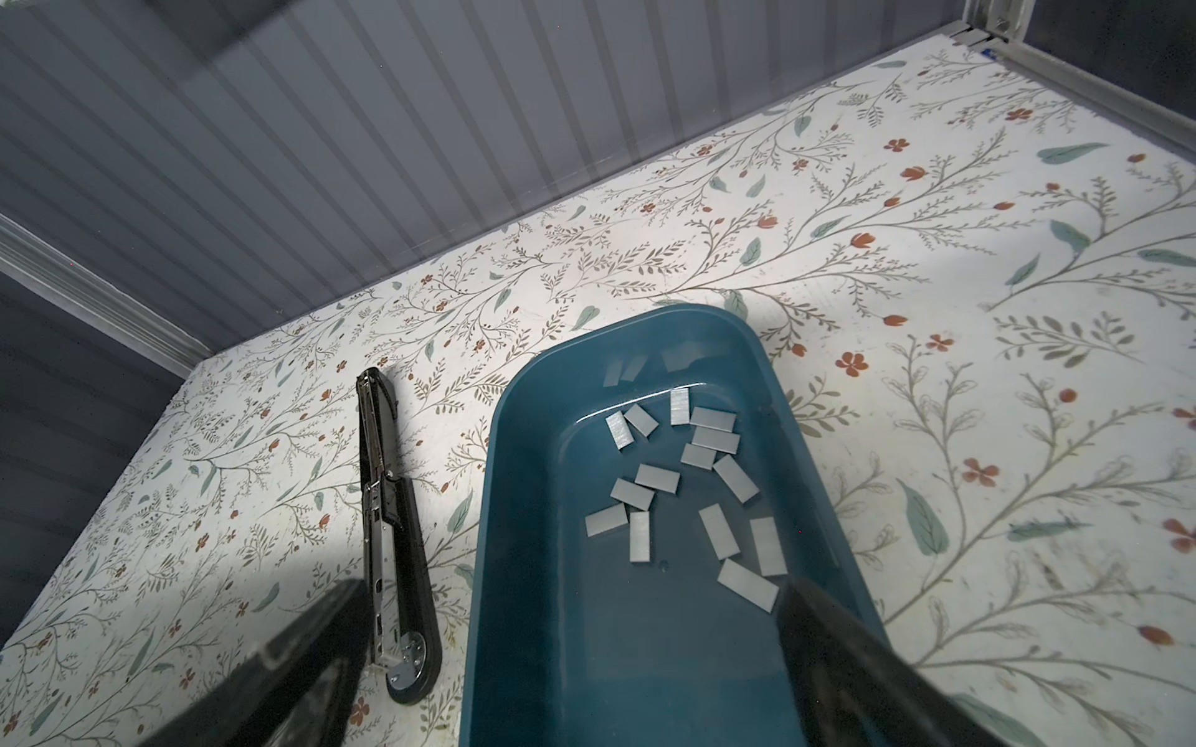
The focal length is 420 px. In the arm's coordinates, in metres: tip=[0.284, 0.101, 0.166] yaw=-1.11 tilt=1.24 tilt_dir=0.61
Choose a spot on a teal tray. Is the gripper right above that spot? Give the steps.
Teal tray: pixel (499, 466)
Going straight down, the gripper lands at: (701, 690)
Offset right in the picture ≈ -0.088 m
Offset up in the picture ≈ 0.099 m
Picture right, in the arm's axes = (cos(yaw), sin(yaw)) = (cos(-1.11), sin(-1.11)) = (0.445, -0.896)
Picture up, in the arm's axes = (-sin(yaw), cos(yaw)) = (0.896, 0.445)
Move = offset right × picture right + offset up × picture up = -0.088 × (0.445, -0.896) + 0.099 × (0.896, 0.445) = (0.050, 0.123) m
Target = tip + move = (0.284, 0.101) + (0.050, 0.123) = (0.334, 0.224) m
Distance to move = √(0.050² + 0.123²) = 0.133 m
Lined up (within 0.02 m)? 0.133 ≥ 0.02, so no
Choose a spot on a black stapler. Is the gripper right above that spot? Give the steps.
Black stapler: pixel (394, 538)
Going straight down, the gripper lands at: (701, 690)
Offset right in the picture ≈ -0.198 m
Offset up in the picture ≈ 0.092 m
Picture right, in the arm's axes = (cos(yaw), sin(yaw)) = (cos(-1.11), sin(-1.11)) = (0.445, -0.896)
Picture up, in the arm's axes = (-sin(yaw), cos(yaw)) = (0.896, 0.445)
Move = offset right × picture right + offset up × picture up = -0.198 × (0.445, -0.896) + 0.092 × (0.896, 0.445) = (-0.006, 0.218) m
Target = tip + move = (0.284, 0.101) + (-0.006, 0.218) = (0.278, 0.319) m
Distance to move = √((-0.006)² + 0.218²) = 0.218 m
Lined up (within 0.02 m)? 0.218 ≥ 0.02, so no
